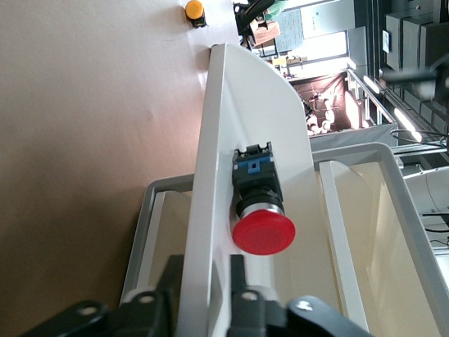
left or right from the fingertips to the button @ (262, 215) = right
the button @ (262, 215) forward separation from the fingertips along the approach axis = 33 millimeters
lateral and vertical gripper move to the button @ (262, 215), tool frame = 32 millimeters right; 21 millimeters up
